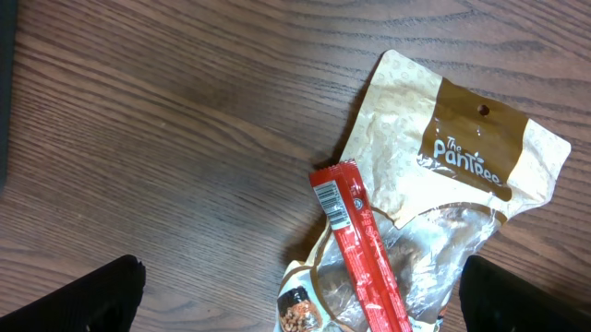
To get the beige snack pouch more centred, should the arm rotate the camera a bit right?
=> yes
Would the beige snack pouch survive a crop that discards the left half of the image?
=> yes
